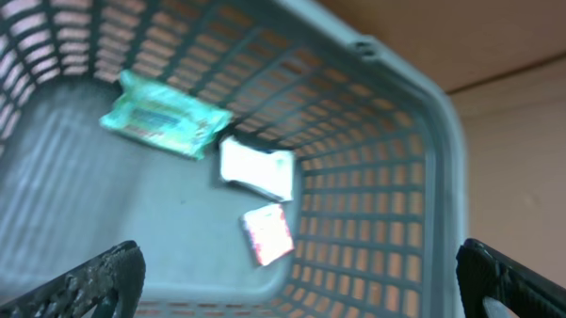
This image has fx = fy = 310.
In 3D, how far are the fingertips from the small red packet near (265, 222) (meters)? approximately 0.345 meters
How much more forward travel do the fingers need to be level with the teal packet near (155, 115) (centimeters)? approximately 25.5 centimeters
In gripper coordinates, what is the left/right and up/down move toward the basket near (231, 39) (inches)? left: 2.4 inches / up: 1.6 inches
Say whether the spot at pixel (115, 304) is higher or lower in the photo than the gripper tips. lower
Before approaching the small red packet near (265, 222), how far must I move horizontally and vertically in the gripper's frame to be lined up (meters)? left: 0.052 meters / down: 0.209 meters
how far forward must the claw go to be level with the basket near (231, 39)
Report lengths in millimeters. approximately 206 millimeters
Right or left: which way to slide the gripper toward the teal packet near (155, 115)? left
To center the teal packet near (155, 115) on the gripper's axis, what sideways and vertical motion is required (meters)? left: 0.165 meters / down: 0.045 meters
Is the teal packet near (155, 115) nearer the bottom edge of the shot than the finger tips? no
